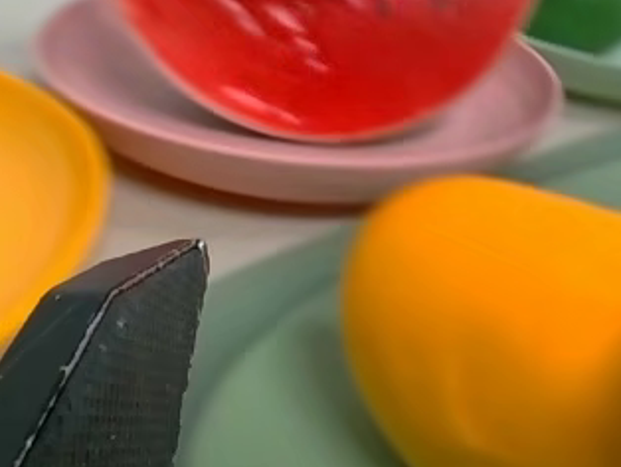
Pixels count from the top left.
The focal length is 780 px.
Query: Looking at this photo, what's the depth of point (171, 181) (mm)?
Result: around 251 mm
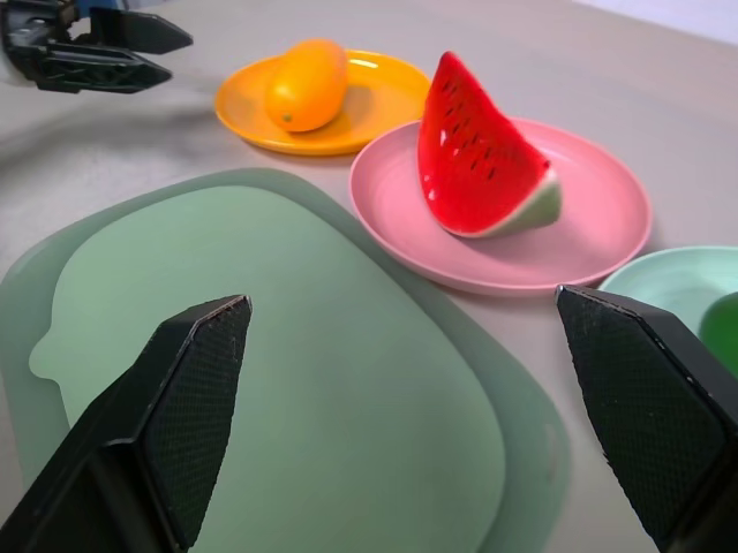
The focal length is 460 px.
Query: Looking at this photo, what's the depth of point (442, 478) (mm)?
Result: around 189 mm
